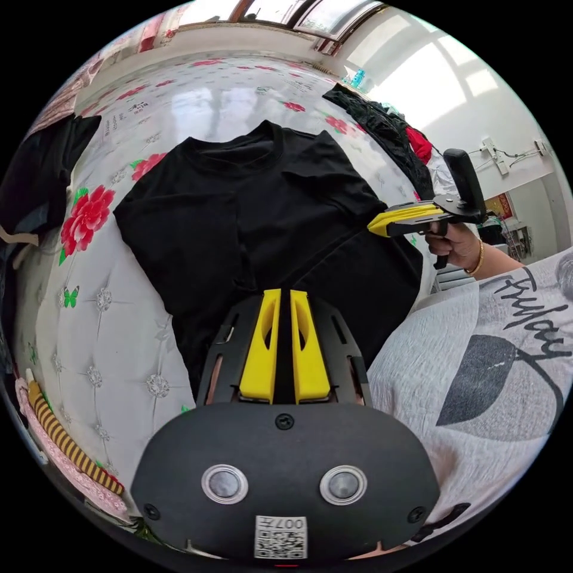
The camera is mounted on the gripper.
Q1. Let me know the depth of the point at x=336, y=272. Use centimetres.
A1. 28.6 cm

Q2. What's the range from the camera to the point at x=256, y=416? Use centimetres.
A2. 4.7 cm

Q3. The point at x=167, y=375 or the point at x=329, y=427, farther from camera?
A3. The point at x=167, y=375

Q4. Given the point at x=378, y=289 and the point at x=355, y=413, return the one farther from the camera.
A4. The point at x=378, y=289

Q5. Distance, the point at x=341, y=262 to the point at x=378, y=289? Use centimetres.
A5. 10.3 cm

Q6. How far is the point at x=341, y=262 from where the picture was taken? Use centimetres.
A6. 29.3 cm

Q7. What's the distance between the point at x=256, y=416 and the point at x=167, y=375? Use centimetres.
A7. 23.1 cm

